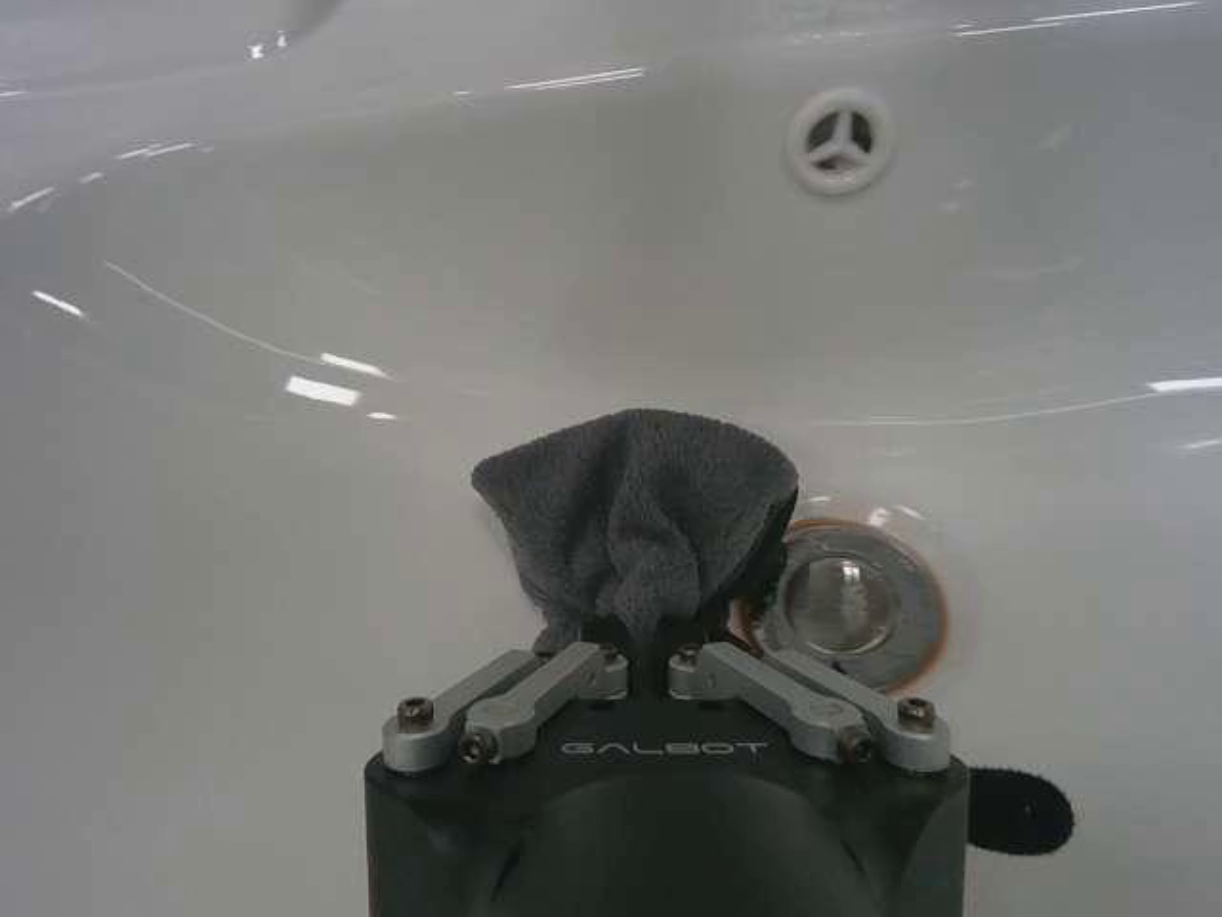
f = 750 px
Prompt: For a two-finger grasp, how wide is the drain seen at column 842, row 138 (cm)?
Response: 2.8 cm.

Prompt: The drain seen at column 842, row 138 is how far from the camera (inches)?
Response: 8.0 in.

